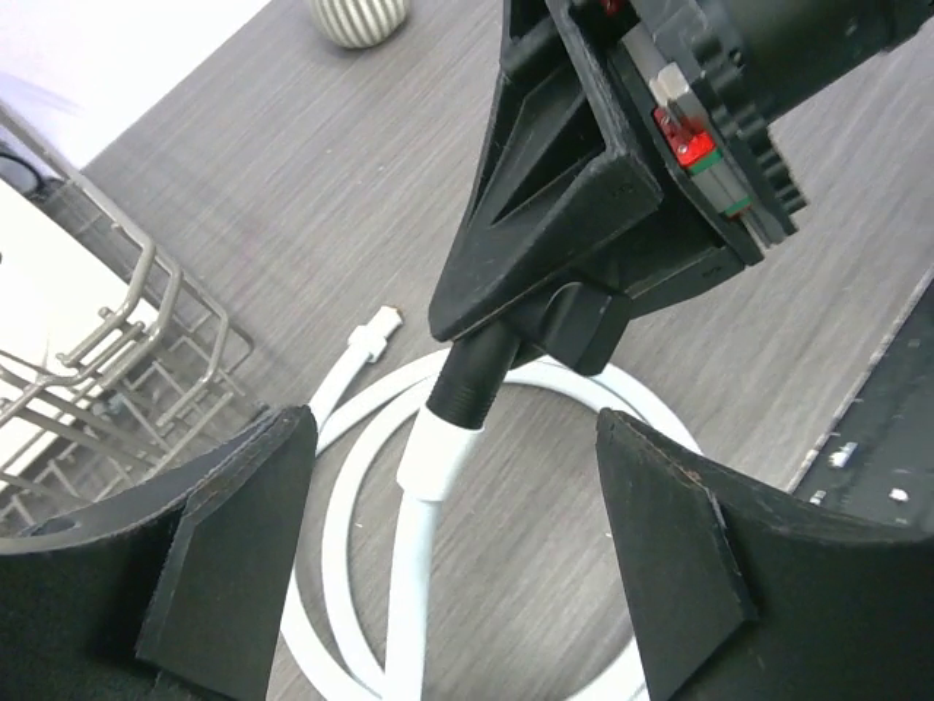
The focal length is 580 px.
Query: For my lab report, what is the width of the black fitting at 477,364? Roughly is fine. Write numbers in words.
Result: two centimetres
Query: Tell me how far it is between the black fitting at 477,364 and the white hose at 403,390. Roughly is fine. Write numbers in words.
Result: nineteen centimetres
